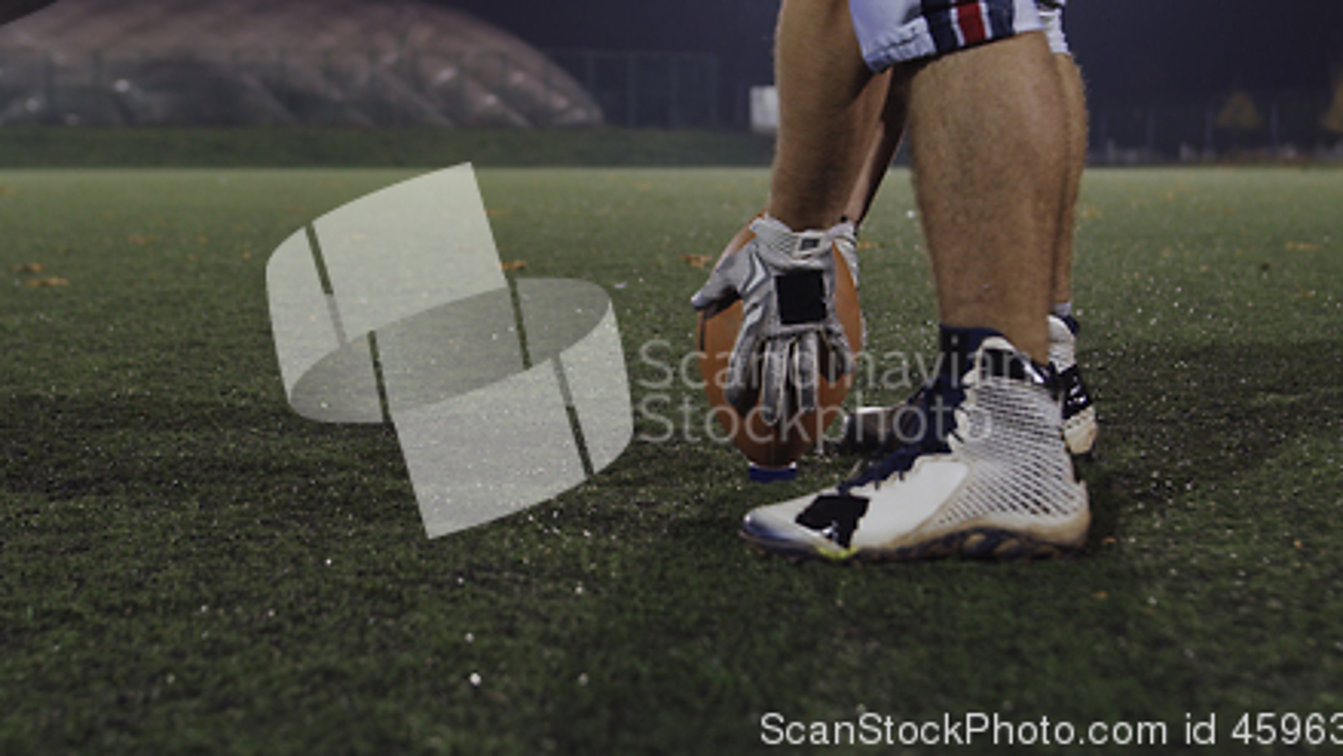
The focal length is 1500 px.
1. what is distance of the black and white glove seen at <781, 316> to the camera
1.41 m
2. Give me the range from the camera to the spot at pixel <787, 381>.
1.42 m
3. What's the camera's distance to the spot at pixel <787, 307>?
1.41 m
4. Work out how far the spot at pixel <989, 151> is from the camera's viewpoint.
1.22 m
5. Could you work out the distance between the black and white glove seen at <781, 316> and the spot at pixel <992, 191>?
0.26 m
6. From the camera's point of view, is the spot at pixel <992, 191> more than 2 m away?
no
